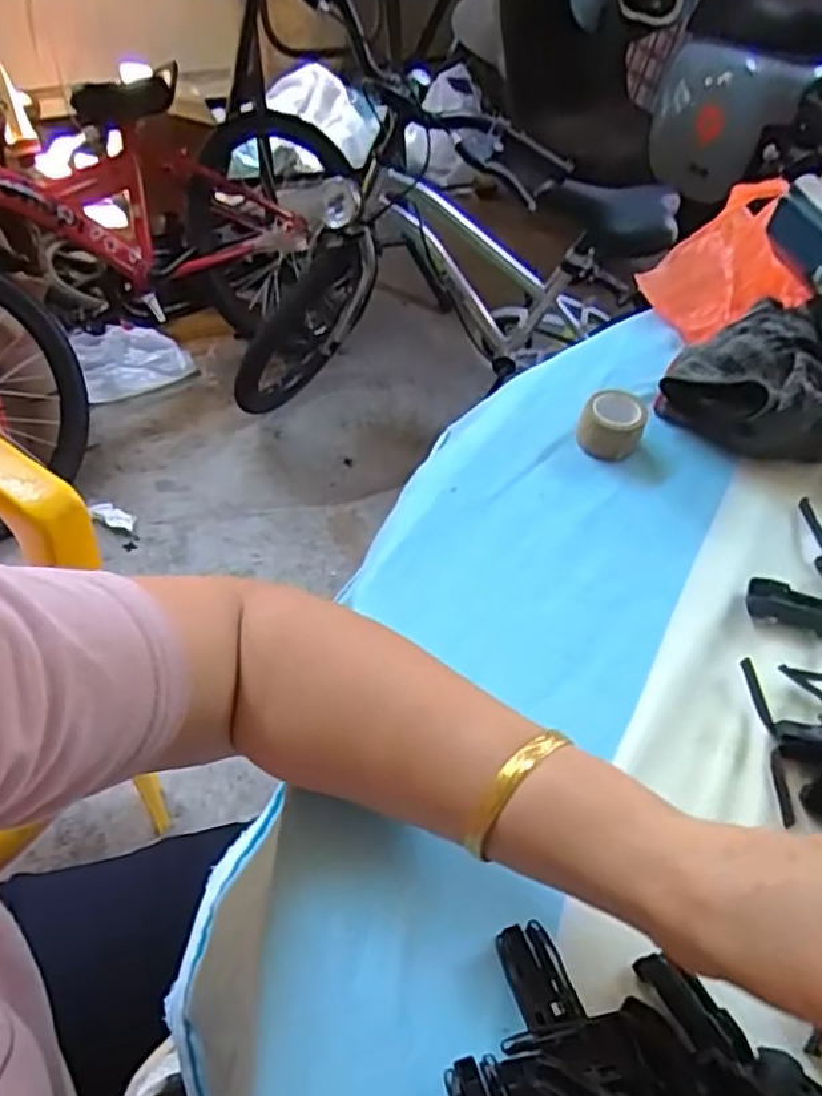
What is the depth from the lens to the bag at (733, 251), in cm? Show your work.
Opposite edges: (787, 182), (683, 342)
Actual span parallel to the image plane: about 14.0 cm
Span in pixels = sqrt((787 - 683)^2 + (342 - 182)^2) = 191 px
Focal length: about 790 px
Depth = focal length * actual span / span in pixels = 790 * 14.0 / 191 = 57.9 cm
